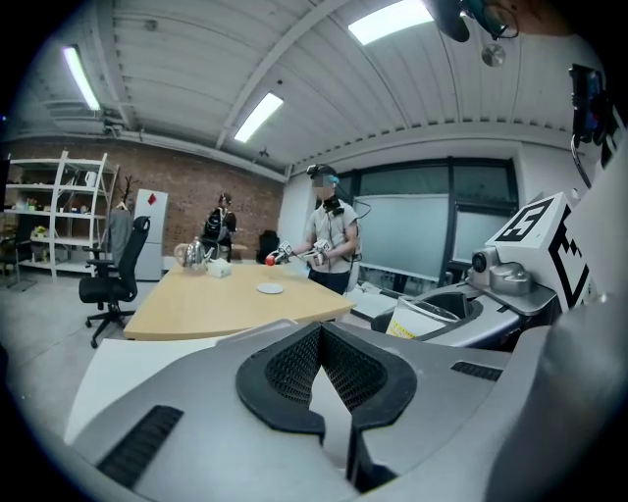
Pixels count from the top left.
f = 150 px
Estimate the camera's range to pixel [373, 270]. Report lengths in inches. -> 94.6 in
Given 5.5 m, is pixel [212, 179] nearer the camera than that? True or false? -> true
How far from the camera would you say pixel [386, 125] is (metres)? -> 1.653 m
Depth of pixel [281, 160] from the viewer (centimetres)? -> 323.8 cm
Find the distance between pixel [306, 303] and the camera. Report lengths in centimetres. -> 72.3 cm
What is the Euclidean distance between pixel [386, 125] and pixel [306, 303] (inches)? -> 97.8 in
